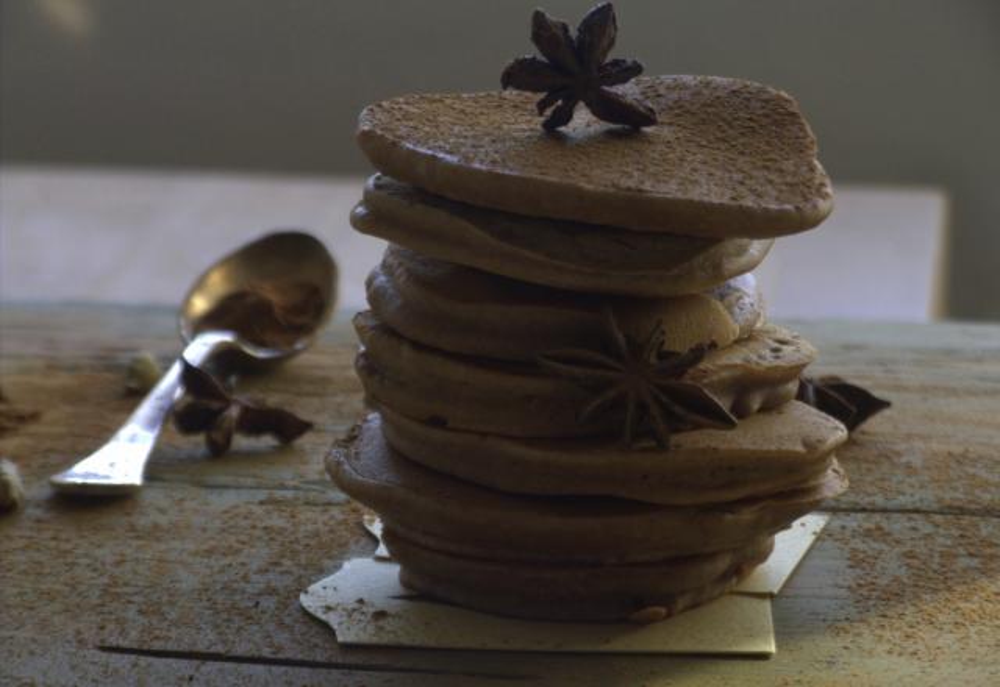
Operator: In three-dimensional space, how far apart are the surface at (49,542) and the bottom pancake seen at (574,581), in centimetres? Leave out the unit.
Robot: 10.1
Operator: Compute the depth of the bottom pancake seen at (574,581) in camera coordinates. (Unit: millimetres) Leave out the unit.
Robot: 389
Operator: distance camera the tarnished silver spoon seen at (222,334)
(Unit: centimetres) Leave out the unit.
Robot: 52.2
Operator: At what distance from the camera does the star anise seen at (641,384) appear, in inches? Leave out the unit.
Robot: 14.8
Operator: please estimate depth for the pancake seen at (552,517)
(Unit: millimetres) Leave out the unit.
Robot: 383
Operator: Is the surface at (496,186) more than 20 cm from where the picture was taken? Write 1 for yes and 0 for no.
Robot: 1
